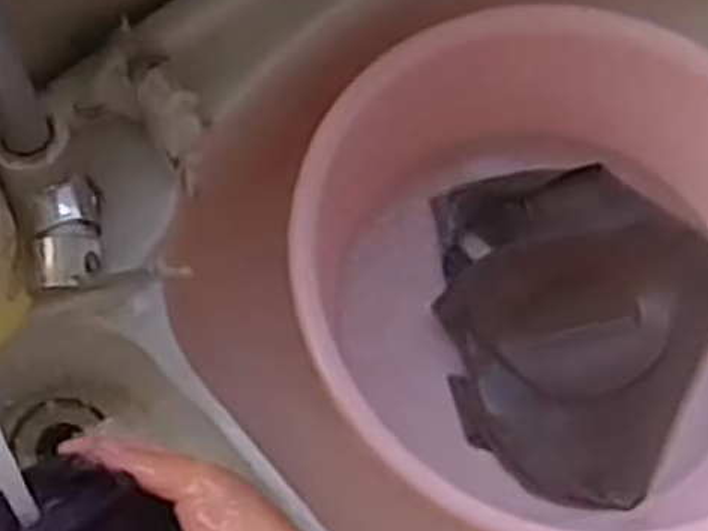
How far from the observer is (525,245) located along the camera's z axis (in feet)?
2.712

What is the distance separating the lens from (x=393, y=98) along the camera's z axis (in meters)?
0.728

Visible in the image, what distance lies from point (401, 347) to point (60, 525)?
35.5 centimetres

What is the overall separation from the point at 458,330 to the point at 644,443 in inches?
5.81

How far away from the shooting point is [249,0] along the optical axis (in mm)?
722

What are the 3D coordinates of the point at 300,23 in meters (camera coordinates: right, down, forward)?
(-0.035, -0.157, 0.730)

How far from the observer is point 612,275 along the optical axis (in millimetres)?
814

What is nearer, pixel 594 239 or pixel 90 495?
pixel 90 495

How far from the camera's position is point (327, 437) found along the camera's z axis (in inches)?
29.24

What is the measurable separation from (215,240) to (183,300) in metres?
0.045

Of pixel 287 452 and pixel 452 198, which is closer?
pixel 287 452

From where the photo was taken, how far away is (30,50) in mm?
615

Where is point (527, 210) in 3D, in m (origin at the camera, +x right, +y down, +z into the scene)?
(0.126, -0.040, 0.828)

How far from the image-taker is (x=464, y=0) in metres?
0.807

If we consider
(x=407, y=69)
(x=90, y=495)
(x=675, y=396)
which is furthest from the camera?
(x=675, y=396)

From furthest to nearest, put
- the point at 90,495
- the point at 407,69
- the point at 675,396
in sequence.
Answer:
the point at 675,396
the point at 407,69
the point at 90,495

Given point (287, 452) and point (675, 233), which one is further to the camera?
point (675, 233)

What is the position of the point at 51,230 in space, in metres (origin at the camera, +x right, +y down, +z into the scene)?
(-0.158, -0.019, 0.571)

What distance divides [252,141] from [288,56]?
60mm

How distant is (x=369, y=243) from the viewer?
0.780 meters

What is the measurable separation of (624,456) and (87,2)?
455 millimetres

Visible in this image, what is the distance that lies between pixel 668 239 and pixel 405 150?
0.210 meters

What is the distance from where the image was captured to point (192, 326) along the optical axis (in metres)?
0.731
